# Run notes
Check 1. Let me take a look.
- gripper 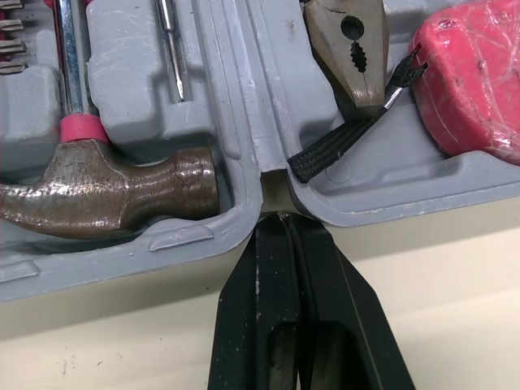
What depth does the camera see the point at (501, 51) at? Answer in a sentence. By my estimate, the point at (501, 51) is 96 mm from the camera.
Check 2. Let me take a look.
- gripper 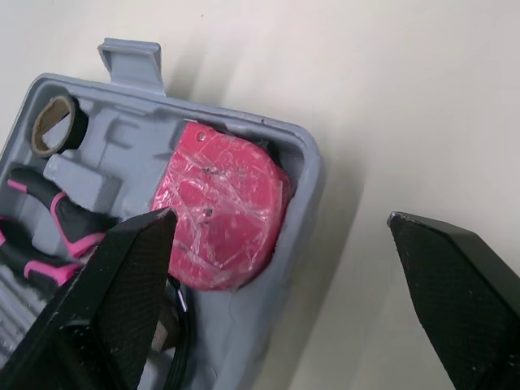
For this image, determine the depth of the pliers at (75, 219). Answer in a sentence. By my estimate, the pliers at (75, 219) are 157 mm from the camera.
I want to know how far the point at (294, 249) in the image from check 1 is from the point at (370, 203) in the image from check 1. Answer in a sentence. The vector from the point at (294, 249) in the image from check 1 to the point at (370, 203) in the image from check 1 has a length of 24 mm.
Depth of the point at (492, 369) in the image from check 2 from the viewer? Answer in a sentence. The point at (492, 369) in the image from check 2 sits 60 mm from the camera.
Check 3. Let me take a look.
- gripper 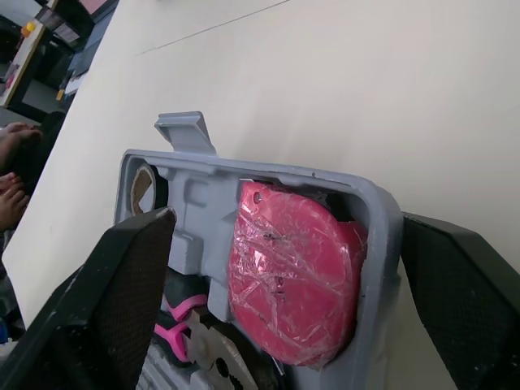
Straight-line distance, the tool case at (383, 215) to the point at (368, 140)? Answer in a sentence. The tool case at (383, 215) and the point at (368, 140) are 98 mm apart.
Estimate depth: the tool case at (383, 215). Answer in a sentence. The tool case at (383, 215) appears at a camera distance of 78 mm.
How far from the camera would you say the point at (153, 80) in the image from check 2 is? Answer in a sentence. The point at (153, 80) in the image from check 2 sits 156 mm from the camera.
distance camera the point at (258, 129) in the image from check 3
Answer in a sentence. The image puts the point at (258, 129) in the image from check 3 at a depth of 235 mm.
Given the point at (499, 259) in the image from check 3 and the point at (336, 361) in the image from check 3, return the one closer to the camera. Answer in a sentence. Comparing how far the point at (499, 259) in the image from check 3 and the point at (336, 361) in the image from check 3 are from the camera, the nearer is the point at (499, 259) in the image from check 3.
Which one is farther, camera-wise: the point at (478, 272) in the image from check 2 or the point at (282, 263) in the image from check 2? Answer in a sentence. Of the two, the point at (478, 272) in the image from check 2 and the point at (282, 263) in the image from check 2, the farther is the point at (282, 263) in the image from check 2.
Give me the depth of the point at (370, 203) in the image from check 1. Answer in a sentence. Measured from the camera, the point at (370, 203) in the image from check 1 is 84 mm away.
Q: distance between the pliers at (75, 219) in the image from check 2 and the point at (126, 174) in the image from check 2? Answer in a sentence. The distance separating the pliers at (75, 219) in the image from check 2 and the point at (126, 174) in the image from check 2 is roughly 34 mm.
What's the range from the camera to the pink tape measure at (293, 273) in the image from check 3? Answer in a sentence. Measured from the camera, the pink tape measure at (293, 273) in the image from check 3 is 96 mm away.
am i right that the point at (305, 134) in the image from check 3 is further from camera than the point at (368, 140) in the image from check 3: Yep
